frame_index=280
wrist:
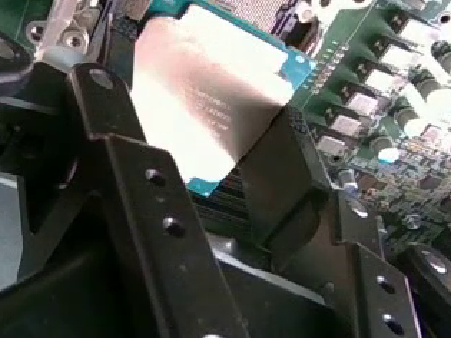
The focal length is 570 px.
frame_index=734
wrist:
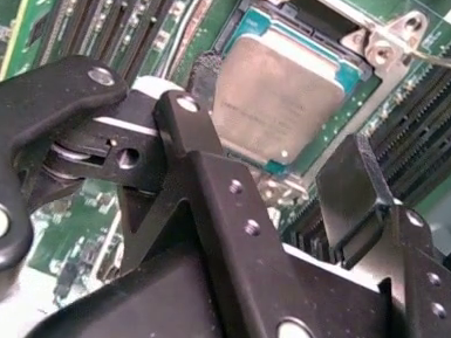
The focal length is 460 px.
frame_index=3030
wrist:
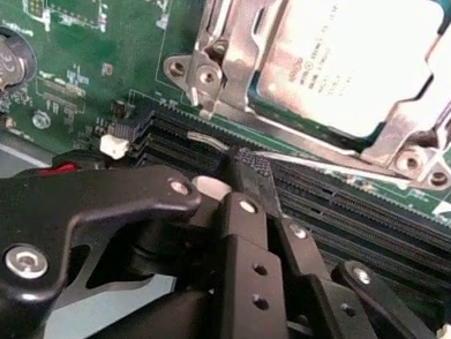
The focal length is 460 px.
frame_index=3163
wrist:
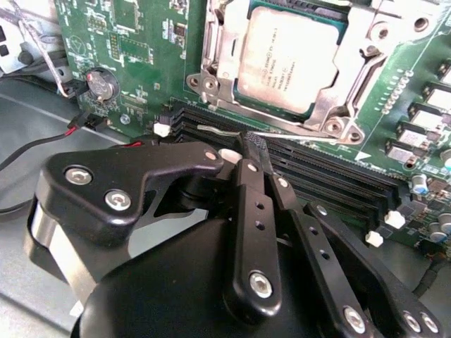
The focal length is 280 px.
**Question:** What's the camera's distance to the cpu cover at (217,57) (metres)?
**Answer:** 0.143 meters

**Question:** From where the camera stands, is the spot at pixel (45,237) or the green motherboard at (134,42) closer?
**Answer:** the spot at pixel (45,237)

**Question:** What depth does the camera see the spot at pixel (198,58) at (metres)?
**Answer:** 0.153 meters

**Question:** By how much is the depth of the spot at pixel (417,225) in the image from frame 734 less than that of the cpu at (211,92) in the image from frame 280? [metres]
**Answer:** 0.034 meters

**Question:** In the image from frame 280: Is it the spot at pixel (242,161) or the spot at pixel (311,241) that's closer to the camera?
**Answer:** the spot at pixel (311,241)

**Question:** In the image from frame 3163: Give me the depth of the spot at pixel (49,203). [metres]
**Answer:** 0.069 meters

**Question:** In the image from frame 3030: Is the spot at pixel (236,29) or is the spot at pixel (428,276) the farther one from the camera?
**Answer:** the spot at pixel (428,276)

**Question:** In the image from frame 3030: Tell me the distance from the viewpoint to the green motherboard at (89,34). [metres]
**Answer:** 0.161 meters

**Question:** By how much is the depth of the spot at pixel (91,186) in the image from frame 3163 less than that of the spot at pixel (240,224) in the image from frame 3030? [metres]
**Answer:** 0.038 meters

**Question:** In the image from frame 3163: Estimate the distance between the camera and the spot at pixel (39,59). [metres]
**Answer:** 0.222 meters

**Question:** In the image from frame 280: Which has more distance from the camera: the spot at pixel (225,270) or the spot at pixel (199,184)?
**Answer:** the spot at pixel (199,184)

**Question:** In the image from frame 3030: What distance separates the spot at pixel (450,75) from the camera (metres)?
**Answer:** 0.127 meters

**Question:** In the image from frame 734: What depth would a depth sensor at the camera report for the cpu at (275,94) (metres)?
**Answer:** 0.158 meters

